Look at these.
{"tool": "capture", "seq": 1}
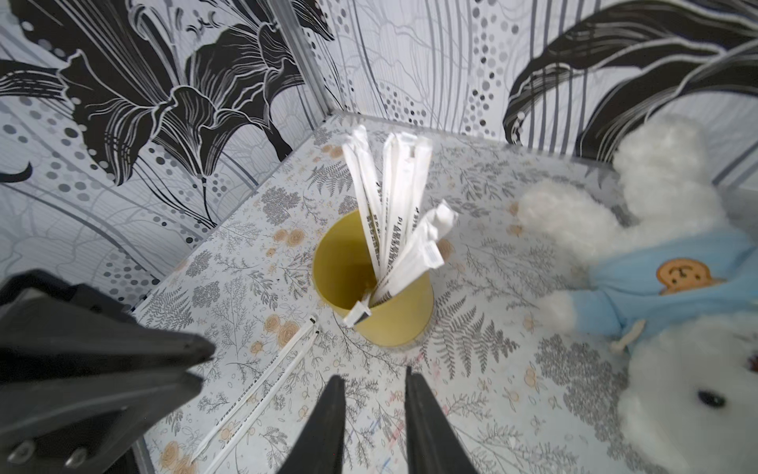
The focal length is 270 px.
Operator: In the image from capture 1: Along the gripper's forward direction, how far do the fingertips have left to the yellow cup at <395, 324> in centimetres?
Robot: 13.8 centimetres
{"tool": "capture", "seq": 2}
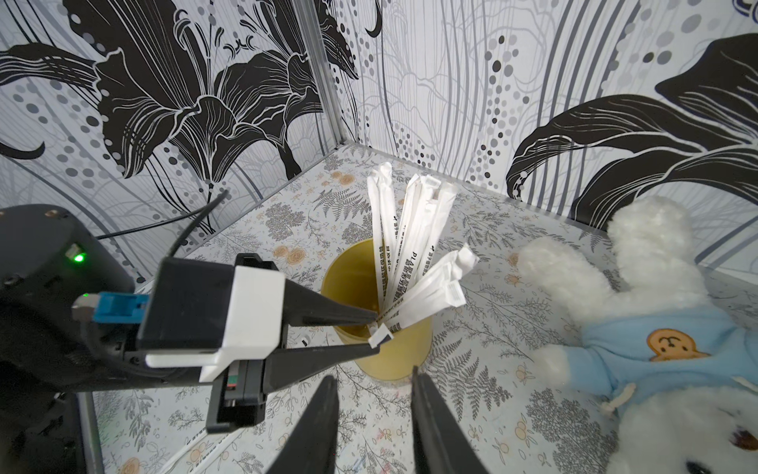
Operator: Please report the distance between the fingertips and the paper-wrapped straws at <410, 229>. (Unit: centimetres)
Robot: 18.7 centimetres
